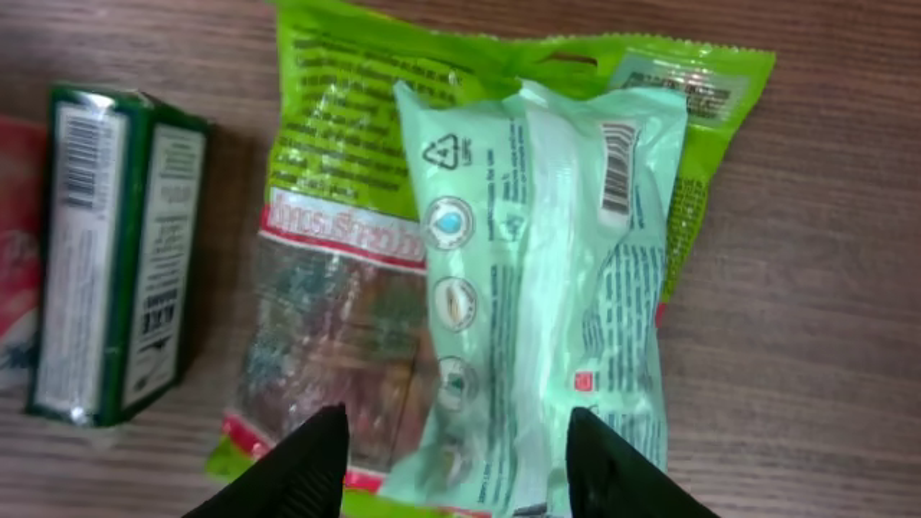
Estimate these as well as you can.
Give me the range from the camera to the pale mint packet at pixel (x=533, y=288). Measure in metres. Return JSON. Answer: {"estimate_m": 0.110}
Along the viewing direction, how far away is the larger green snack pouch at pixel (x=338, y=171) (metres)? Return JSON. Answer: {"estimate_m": 0.131}
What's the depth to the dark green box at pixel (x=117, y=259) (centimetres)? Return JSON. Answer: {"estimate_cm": 12.5}
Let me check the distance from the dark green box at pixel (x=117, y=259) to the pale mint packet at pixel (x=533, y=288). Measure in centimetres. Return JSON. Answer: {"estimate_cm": 11.1}
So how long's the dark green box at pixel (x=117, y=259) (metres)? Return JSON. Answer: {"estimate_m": 0.092}
